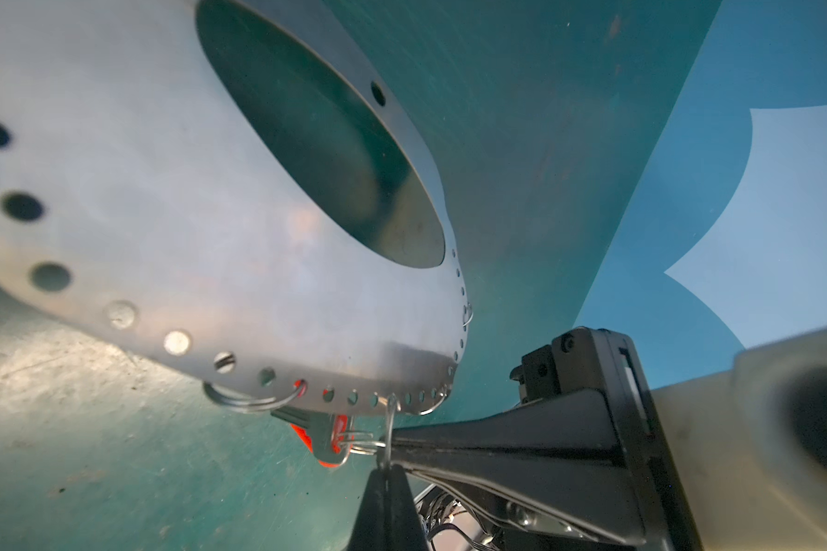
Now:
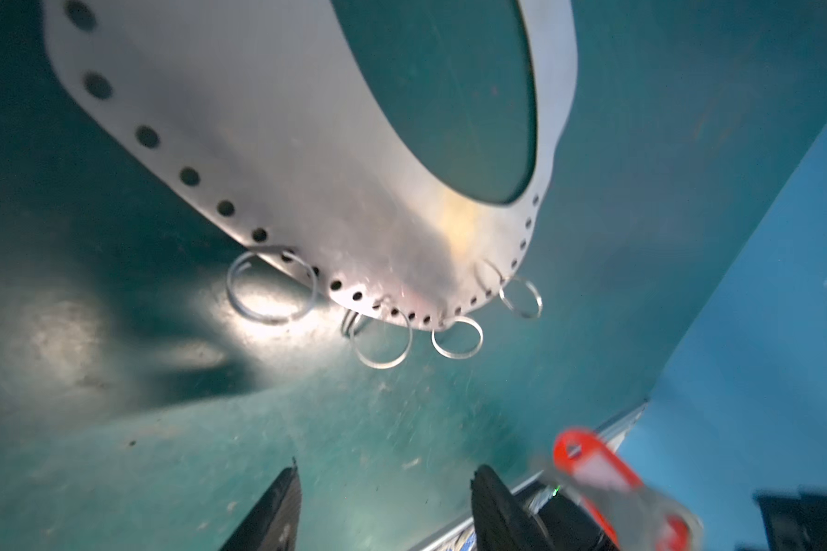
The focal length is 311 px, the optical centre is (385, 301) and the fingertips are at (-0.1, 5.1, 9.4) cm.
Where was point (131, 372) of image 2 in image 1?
[55, 431]
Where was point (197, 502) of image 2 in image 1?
[129, 532]
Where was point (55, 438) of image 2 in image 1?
out of view
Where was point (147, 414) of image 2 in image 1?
[74, 463]
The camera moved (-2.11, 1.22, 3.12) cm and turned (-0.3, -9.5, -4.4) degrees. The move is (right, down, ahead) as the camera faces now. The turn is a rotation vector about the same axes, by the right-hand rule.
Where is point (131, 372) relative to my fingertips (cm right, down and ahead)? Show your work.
In image 1: (55, 431)
Lens distortion: small, but non-square pixels can throw off triangulation
Depth ≈ 8.3 cm
Right of the camera ≈ -6.8 cm
Down from the camera ≈ 1.7 cm
From the fingertips = (right, down, depth) - fingertips = (-6.8, 1.7, 8.3) - (-0.1, 5.1, 9.4) = (-6.7, -3.4, -1.1) cm
Between the fingers? no
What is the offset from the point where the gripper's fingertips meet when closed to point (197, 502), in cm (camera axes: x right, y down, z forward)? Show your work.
In image 1: (129, 532)
Lens distortion: small, but non-square pixels can throw off triangulation
Depth ≈ 11.7 cm
Right of the camera ≈ -7.1 cm
Down from the camera ≈ 7.0 cm
From the fingertips = (right, down, depth) - fingertips = (-7.1, 7.0, 11.7) - (-0.1, 5.1, 9.4) = (-7.0, 1.9, 2.3) cm
Between the fingers? no
